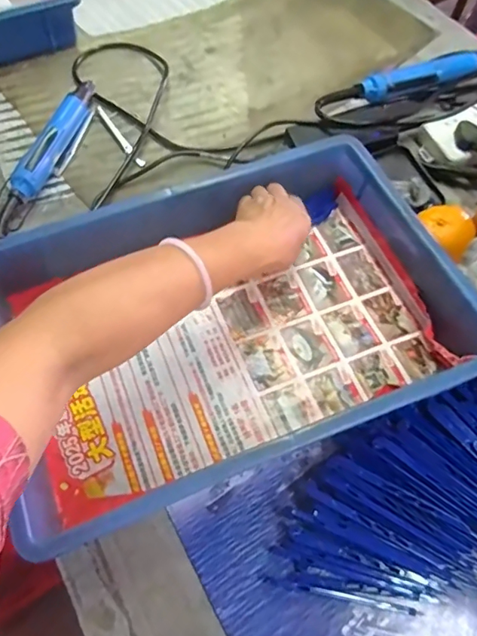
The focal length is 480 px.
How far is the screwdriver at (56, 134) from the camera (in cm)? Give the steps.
Edges: (94, 84), (14, 195)
Actual size across the line of sight ~ 17.4 cm
Apparent size = sqrt((94 - 14)**2 + (195 - 84)**2) = 137 px
Distance = focal length * actual size / apparent size = 480 * 17.4 / 137 = 61.0 cm
